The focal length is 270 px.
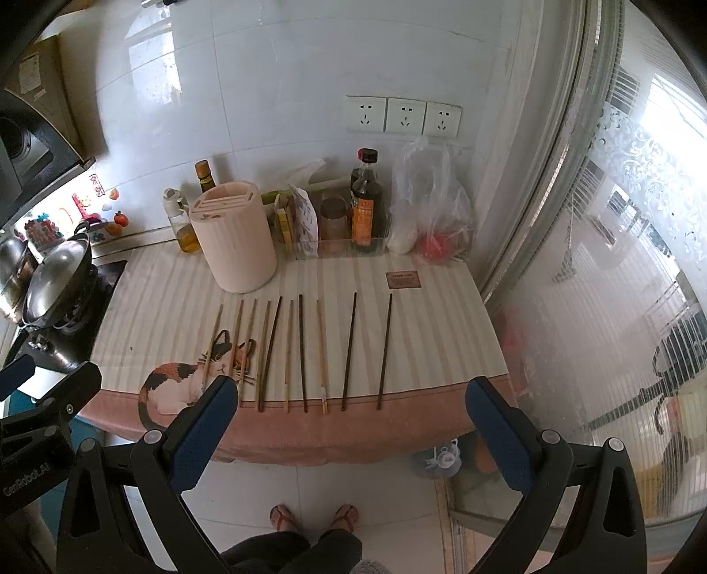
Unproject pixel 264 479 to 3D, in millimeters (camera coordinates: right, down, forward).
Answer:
(-412, 792, 948)

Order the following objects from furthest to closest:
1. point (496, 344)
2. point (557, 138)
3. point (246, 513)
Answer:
1. point (246, 513)
2. point (496, 344)
3. point (557, 138)

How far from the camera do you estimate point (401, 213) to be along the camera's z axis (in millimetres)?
560

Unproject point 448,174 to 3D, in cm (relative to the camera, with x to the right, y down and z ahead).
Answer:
(19.1, -26.5, 50.4)

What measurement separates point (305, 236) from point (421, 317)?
0.32 meters

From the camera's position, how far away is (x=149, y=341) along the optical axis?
47.4 centimetres

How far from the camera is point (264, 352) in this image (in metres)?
0.49

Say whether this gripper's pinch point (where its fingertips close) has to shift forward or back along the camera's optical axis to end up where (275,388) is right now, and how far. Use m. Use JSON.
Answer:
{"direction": "forward", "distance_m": 0.323}

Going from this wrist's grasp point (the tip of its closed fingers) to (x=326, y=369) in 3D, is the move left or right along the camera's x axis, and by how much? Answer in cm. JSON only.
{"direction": "left", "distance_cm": 5.9}

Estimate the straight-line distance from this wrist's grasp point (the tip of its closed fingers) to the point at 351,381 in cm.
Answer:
36.1

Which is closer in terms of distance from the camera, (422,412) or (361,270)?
(422,412)

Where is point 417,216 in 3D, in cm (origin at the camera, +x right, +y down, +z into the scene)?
(13.0, -18.4, 56.4)

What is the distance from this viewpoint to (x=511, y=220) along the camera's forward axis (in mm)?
561

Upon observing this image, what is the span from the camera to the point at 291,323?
53.4 cm

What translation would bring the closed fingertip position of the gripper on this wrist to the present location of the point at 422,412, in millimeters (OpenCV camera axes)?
(114, 165, 316)

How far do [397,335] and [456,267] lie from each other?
26.3 cm

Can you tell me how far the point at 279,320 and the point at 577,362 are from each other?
2.090 ft

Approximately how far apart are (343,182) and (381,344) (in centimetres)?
39.3

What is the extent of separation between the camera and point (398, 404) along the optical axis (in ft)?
1.48

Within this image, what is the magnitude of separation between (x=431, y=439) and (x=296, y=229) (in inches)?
20.92

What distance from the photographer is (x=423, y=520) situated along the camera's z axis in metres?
0.89

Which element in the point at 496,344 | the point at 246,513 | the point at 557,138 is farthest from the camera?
the point at 246,513

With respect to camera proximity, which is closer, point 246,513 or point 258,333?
point 258,333

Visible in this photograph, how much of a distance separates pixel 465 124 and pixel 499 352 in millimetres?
547

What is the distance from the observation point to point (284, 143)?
1.730ft

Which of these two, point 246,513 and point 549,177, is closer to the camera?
point 549,177

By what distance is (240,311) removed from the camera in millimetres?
537
